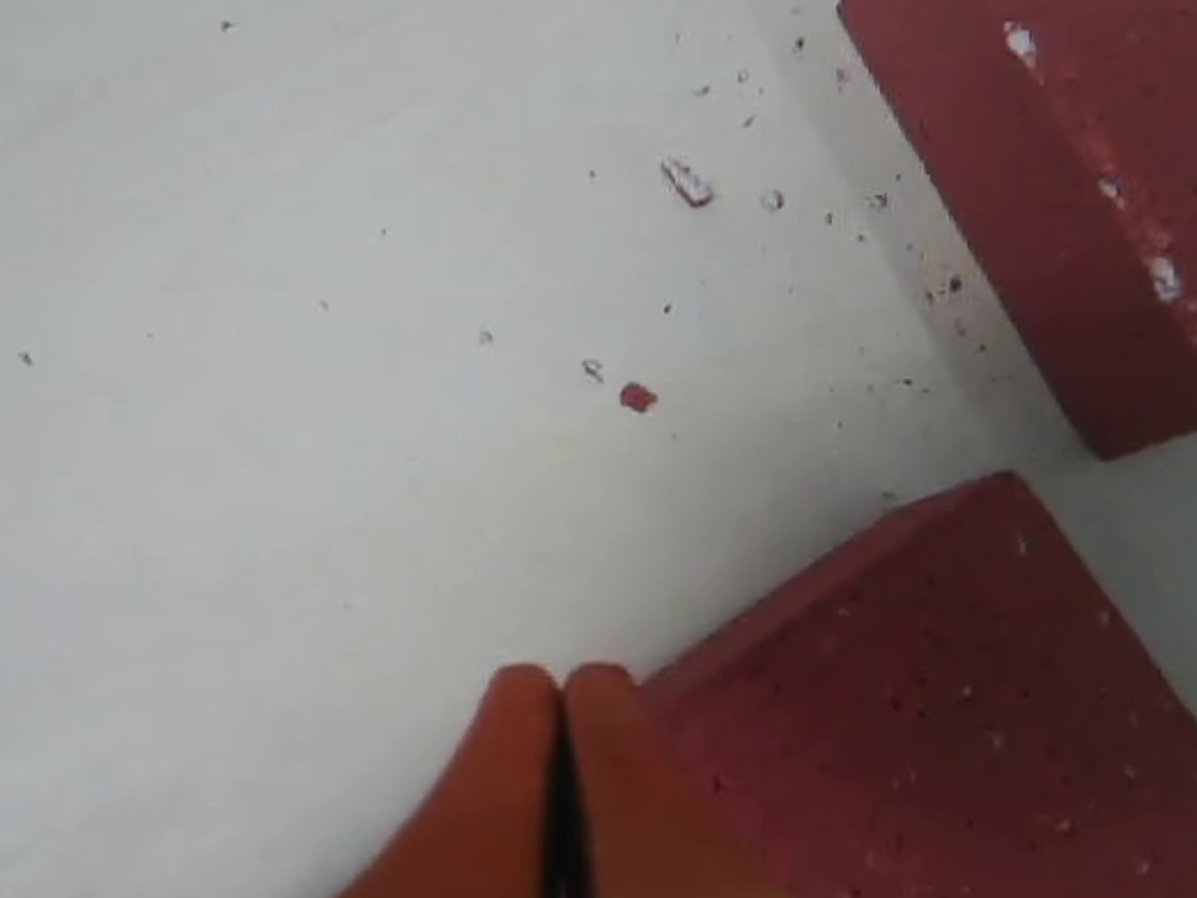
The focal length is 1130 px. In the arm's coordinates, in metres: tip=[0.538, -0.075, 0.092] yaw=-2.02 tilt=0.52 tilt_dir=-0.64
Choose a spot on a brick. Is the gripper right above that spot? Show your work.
Brick: pixel (1090, 104)
Spot straight below the gripper: (494, 695)
Gap right in the picture ~ 0.104 m
Gap up in the picture ~ 0.108 m
Picture right, in the arm's axes = (cos(yaw), sin(yaw)) = (cos(-2.02), sin(-2.02)) = (-0.434, -0.901)
Picture up, in the arm's axes = (-sin(yaw), cos(yaw)) = (0.901, -0.434)
Move = gap right * picture right + gap up * picture up = 0.104 * (-0.434, -0.901) + 0.108 * (0.901, -0.434) = (0.052, -0.141) m
Goal = tip + move = (0.538, -0.075) + (0.052, -0.141) = (0.590, -0.216) m
Length of the move = sqrt(0.052**2 + (-0.141)**2) = 0.150 m
Lined up (within 0.02 m)? 0.150 >= 0.02, so no
